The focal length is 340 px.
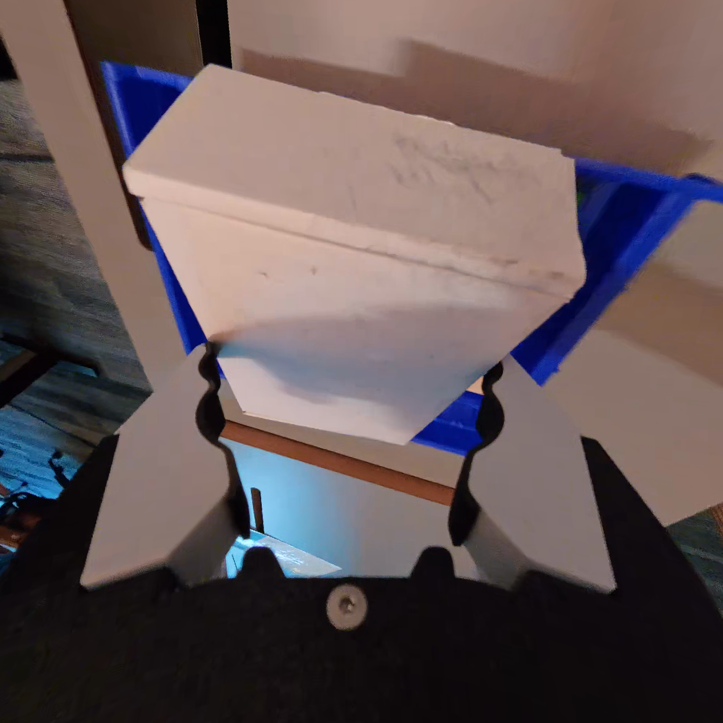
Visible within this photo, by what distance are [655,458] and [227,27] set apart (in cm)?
54.3

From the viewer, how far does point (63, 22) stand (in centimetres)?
23.3

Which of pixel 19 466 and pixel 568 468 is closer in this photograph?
pixel 568 468

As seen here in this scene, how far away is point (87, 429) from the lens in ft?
7.908

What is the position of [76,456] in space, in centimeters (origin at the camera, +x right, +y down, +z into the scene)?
(-249.7, 84.0, 281.3)

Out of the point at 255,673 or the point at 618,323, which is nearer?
the point at 255,673

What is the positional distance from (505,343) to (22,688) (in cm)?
11.8

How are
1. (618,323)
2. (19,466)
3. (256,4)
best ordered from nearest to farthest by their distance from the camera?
(256,4), (618,323), (19,466)

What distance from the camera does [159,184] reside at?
2.94 inches

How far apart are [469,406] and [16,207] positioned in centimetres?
175.9

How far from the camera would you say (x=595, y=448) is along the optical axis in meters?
0.084

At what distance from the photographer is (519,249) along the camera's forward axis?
0.080 m

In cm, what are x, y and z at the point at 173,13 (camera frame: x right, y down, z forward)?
(-11.9, -21.7, 21.8)

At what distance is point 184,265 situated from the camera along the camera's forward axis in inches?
3.71

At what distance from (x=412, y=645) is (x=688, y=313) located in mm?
344

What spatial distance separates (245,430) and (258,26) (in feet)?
1.519

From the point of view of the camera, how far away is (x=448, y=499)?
0.507 meters

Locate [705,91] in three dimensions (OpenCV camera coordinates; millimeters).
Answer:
(184, -144, 196)

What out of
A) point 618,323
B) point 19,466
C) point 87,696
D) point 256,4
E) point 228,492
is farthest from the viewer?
point 19,466

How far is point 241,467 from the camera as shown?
1.886ft

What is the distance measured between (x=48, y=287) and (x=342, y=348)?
197.9 cm

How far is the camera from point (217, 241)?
0.085m

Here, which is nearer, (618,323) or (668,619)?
(668,619)
